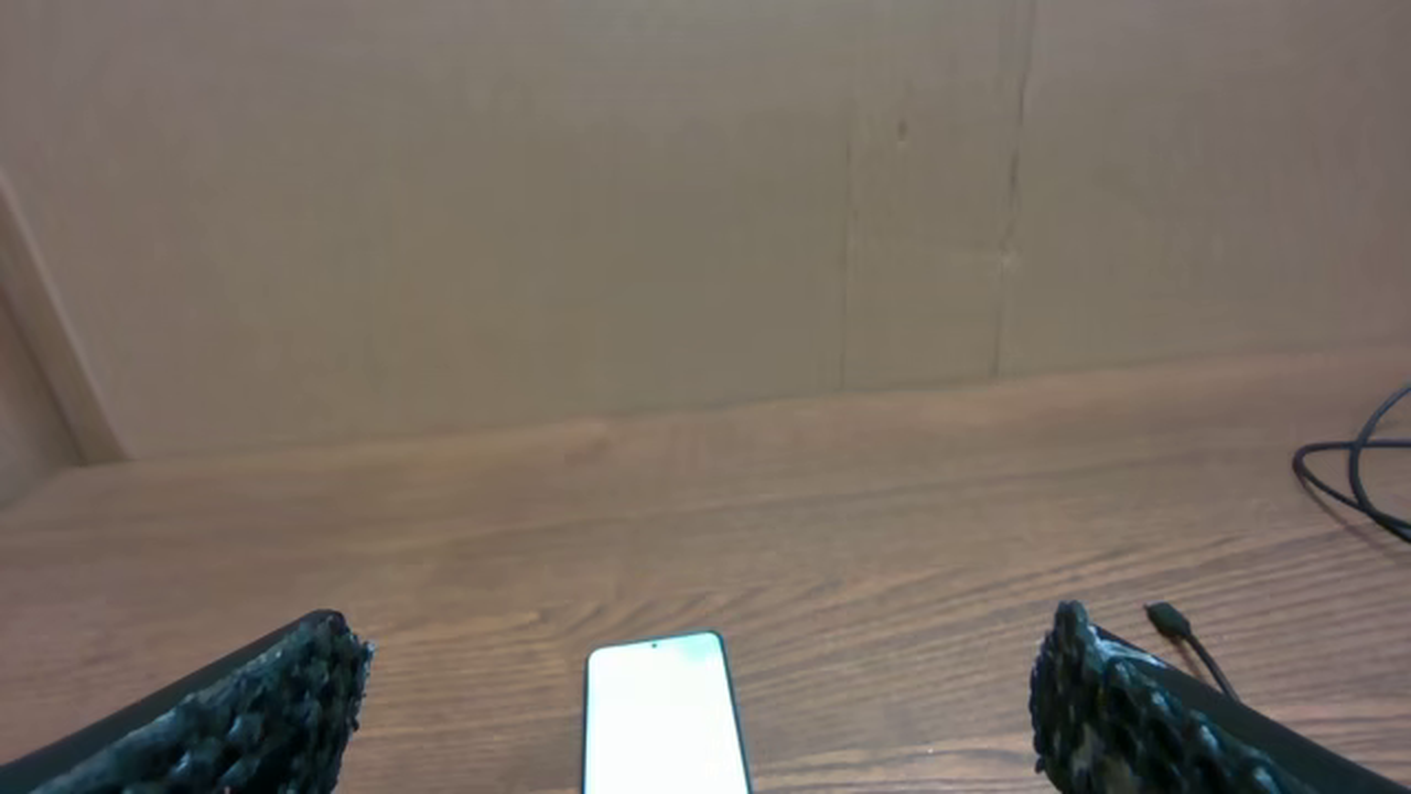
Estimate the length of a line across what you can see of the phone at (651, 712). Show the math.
Actual span ≈ 7.5 cm
Endpoints: (585, 712), (735, 712)
Apparent span = 735 - 585 = 150 px
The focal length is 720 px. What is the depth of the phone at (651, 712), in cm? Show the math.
Depth = focal length * actual span / apparent span = 720 * 7.5 / 150 = 36.0 cm
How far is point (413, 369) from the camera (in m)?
0.645
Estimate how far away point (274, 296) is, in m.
0.610
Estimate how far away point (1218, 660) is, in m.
0.367
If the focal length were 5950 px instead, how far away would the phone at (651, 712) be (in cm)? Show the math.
Depth = focal length * actual span / apparent span = 5950 * 7.5 / 150 = 297.5 cm
